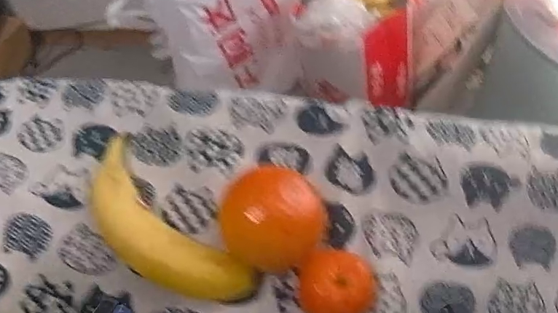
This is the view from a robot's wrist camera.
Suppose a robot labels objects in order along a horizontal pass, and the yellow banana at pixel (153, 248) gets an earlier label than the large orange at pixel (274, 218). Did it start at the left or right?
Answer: Left
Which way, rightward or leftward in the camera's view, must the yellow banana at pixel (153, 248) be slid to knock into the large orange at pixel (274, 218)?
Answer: Rightward
